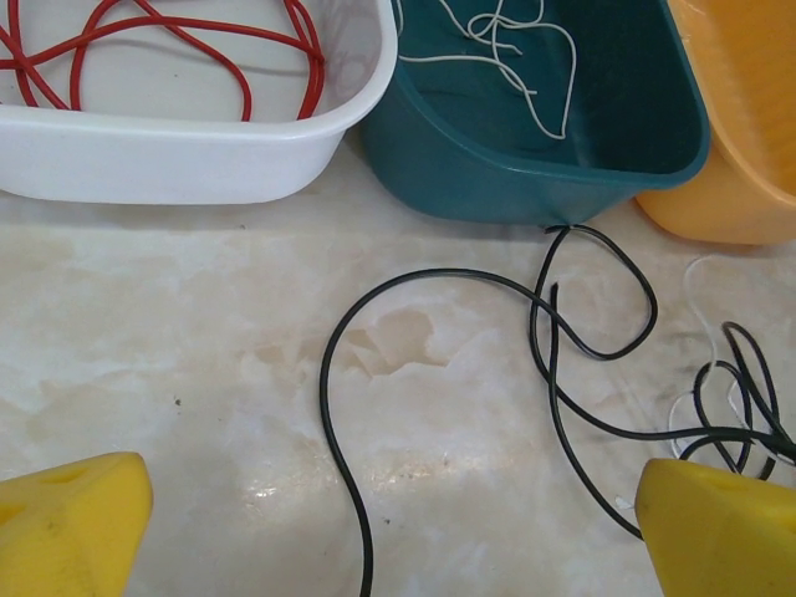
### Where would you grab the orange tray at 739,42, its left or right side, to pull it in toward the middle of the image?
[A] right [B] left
[B]

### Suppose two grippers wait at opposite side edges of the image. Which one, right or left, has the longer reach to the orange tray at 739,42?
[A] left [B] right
[A]

